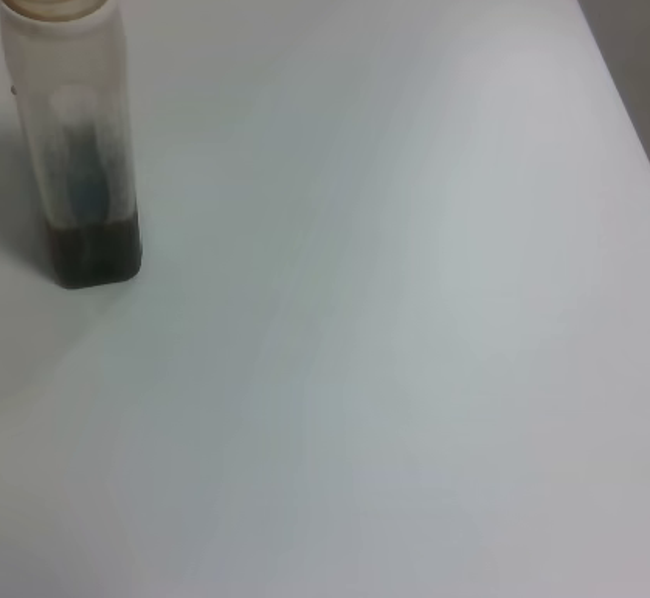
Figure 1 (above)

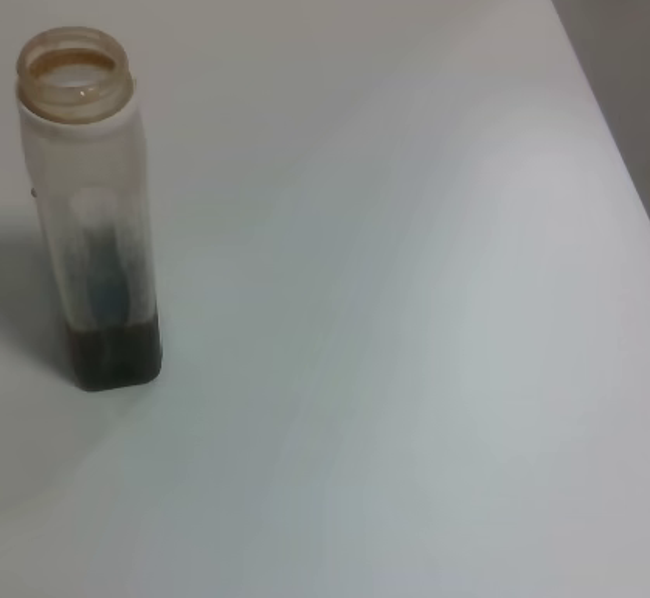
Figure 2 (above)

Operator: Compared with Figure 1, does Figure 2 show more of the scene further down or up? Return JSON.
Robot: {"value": "up"}
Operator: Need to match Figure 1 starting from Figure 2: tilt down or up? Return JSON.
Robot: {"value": "down"}
